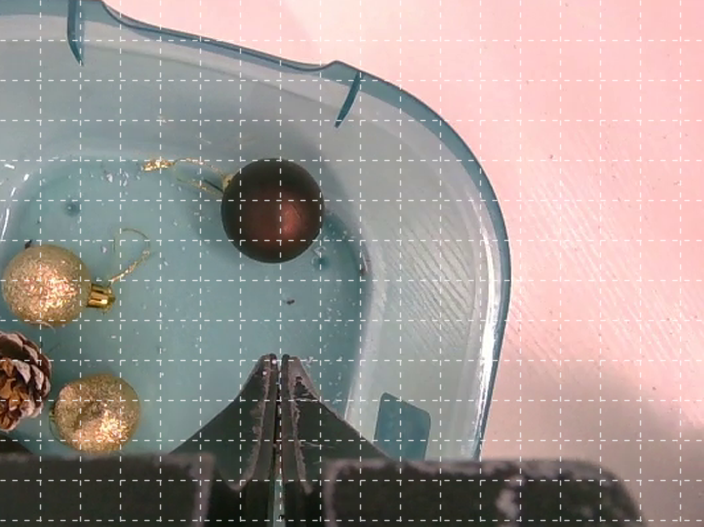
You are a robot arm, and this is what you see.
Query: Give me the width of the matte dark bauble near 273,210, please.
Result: Approximately 1.8 in.
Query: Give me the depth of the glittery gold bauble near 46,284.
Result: Around 8.9 in.
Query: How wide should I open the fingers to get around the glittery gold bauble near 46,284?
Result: I'd estimate 1.4 in.
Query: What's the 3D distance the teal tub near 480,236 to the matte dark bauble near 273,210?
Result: About 3.3 in.
